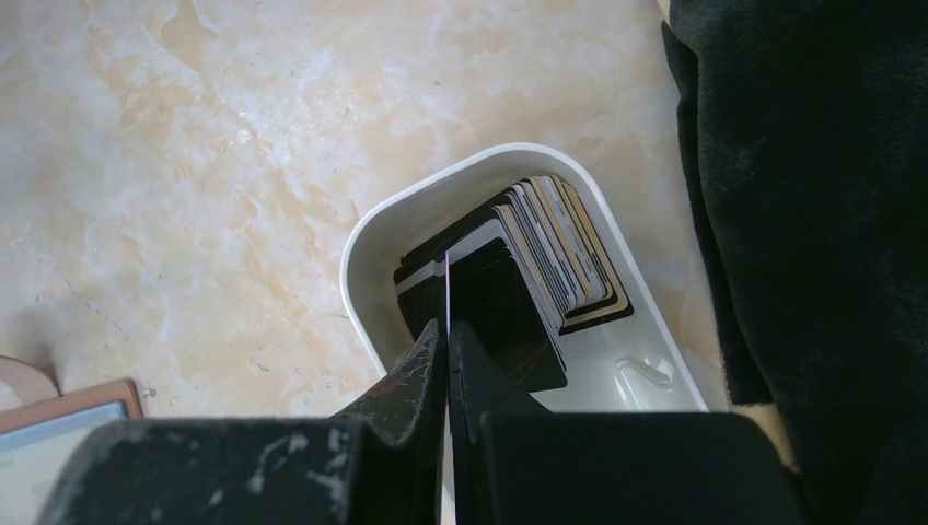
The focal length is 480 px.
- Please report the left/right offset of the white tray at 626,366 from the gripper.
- My estimate is 8.9 cm to the right.
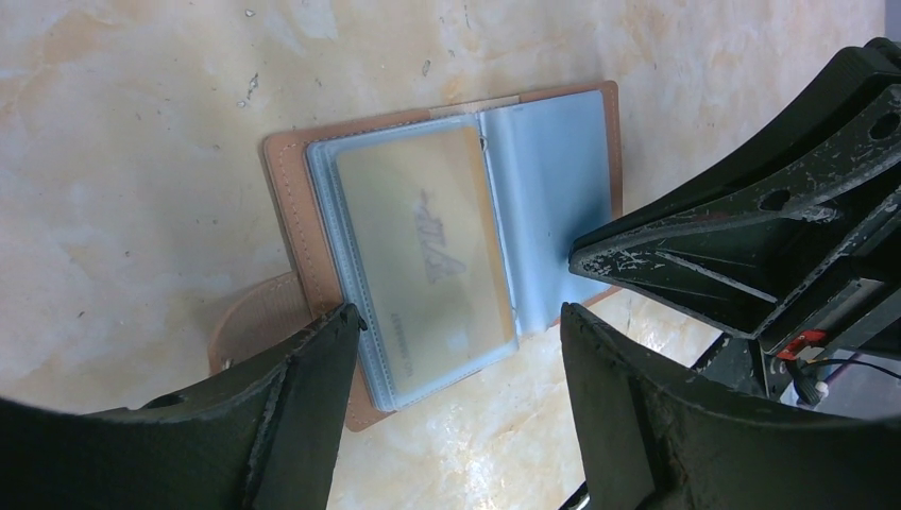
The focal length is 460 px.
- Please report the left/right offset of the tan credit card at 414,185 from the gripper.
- My estimate is 1.5 cm to the left.
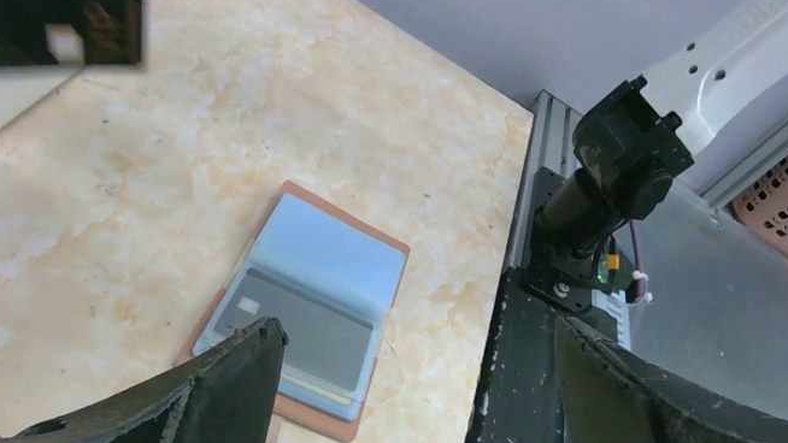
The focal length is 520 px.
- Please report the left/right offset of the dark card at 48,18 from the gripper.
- My estimate is 12.2 cm to the left.
